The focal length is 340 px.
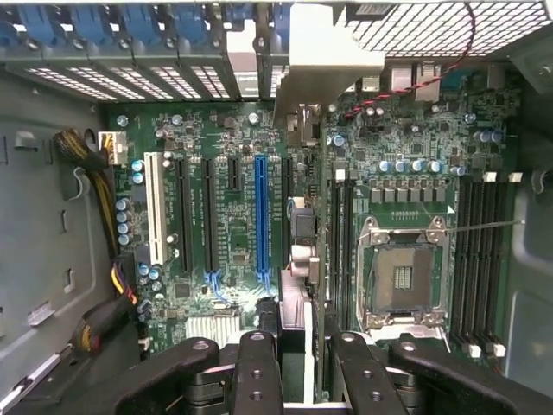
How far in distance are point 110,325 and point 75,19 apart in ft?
0.578

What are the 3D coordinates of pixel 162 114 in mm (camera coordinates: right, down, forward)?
(-87, -75, 261)

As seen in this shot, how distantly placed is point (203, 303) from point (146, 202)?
0.094 m

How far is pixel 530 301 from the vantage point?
0.266 meters

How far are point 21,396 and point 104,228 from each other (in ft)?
0.406

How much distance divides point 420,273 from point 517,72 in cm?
16.9

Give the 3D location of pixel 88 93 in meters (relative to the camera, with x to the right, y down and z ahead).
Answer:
(-0.124, -0.078, 0.223)

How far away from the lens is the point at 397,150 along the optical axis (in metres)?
0.269

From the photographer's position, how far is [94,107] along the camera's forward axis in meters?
0.250

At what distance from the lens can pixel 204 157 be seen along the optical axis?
265mm

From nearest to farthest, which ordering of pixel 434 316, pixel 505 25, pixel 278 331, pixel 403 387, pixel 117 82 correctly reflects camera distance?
pixel 403 387, pixel 278 331, pixel 505 25, pixel 117 82, pixel 434 316

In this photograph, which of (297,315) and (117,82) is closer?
(297,315)

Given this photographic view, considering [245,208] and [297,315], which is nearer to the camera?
[297,315]

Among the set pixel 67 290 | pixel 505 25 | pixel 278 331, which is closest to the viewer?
pixel 278 331

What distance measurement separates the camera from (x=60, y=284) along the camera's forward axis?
0.210 meters

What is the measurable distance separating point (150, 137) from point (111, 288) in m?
0.124

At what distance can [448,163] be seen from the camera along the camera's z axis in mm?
271

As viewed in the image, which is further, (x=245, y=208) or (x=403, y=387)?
(x=245, y=208)

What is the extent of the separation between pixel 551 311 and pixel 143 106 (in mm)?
340

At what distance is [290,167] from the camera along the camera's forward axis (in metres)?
0.260

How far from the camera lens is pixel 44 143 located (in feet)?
0.641

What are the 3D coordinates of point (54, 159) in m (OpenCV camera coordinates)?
(-0.135, -0.032, 0.206)

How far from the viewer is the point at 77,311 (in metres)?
0.225
